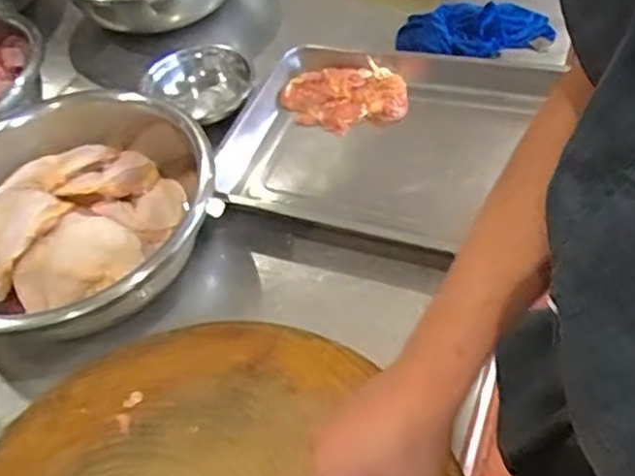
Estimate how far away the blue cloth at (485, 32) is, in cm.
111.8
